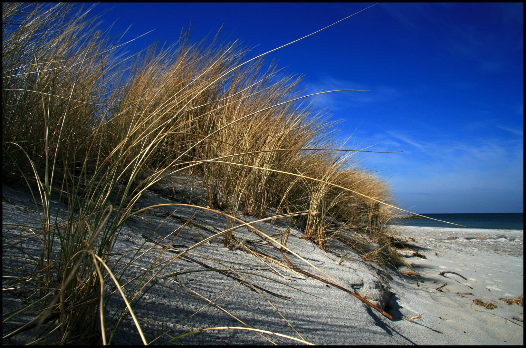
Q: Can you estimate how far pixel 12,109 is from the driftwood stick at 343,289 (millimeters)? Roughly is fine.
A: 1373 millimetres.
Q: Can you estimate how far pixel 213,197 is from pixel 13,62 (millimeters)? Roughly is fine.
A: 951 millimetres.
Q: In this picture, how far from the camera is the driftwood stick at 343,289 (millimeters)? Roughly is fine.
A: 1001 millimetres.
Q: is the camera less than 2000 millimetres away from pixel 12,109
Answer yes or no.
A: Yes.
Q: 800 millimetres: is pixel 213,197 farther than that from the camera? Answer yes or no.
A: Yes.
